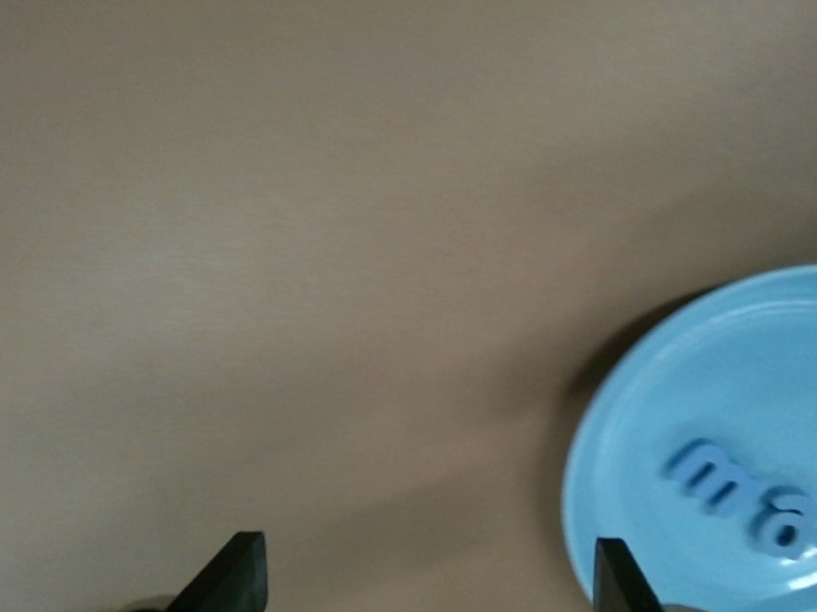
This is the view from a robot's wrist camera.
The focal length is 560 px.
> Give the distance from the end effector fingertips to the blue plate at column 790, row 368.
About 0.178 metres from the blue plate at column 790, row 368.
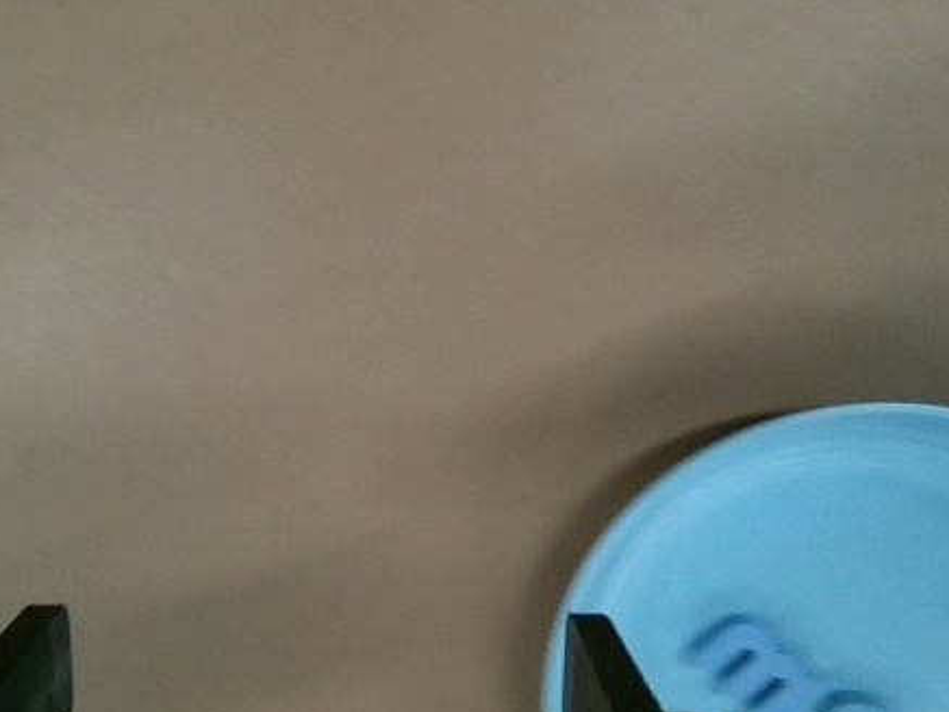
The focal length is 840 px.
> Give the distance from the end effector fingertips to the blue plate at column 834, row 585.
About 0.199 metres from the blue plate at column 834, row 585.
